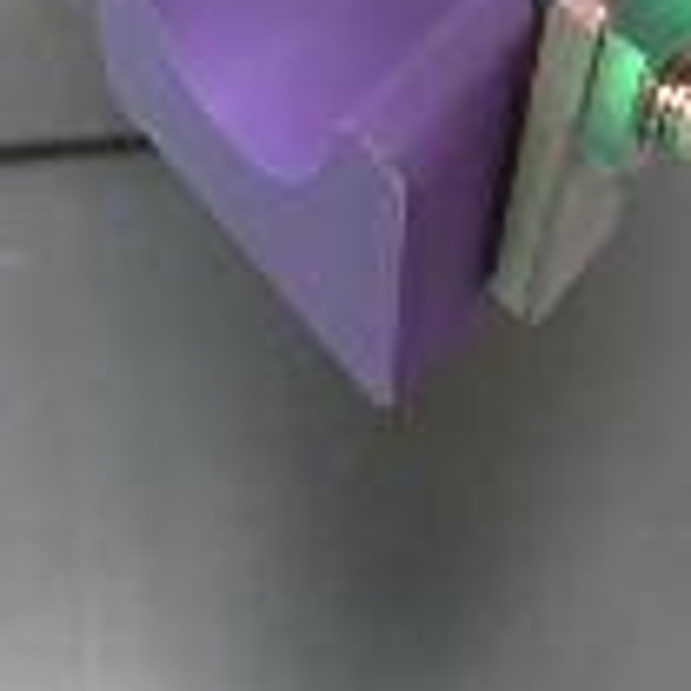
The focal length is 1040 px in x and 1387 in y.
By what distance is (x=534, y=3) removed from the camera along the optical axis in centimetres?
12.3

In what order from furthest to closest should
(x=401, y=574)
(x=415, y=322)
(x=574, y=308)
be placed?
(x=574, y=308)
(x=401, y=574)
(x=415, y=322)

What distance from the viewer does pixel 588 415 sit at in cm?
31.3

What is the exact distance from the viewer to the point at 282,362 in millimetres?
312

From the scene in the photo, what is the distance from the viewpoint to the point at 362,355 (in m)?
0.138

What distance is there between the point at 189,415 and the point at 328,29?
0.544 feet

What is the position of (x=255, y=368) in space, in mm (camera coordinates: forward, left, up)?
(310, 27, -5)

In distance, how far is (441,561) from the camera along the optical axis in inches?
11.42

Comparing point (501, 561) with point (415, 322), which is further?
point (501, 561)

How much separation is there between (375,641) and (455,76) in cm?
18.0

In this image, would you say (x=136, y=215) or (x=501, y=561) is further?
(x=136, y=215)

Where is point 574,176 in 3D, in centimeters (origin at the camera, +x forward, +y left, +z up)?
(12.6, -2.7, 1.5)

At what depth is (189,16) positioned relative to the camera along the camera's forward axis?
0.146 metres

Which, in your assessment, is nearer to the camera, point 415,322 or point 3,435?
point 415,322

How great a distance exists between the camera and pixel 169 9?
0.473 feet

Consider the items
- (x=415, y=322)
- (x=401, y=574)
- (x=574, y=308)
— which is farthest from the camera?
(x=574, y=308)

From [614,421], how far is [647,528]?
2.6cm

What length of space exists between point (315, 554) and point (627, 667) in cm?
8.6

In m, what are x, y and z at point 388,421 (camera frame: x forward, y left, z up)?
(0.307, -0.012, -0.017)

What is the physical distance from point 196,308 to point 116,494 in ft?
0.169

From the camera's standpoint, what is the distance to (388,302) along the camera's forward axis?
12.6cm

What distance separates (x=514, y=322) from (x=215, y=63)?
19.3 cm

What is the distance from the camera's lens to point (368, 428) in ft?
1.001
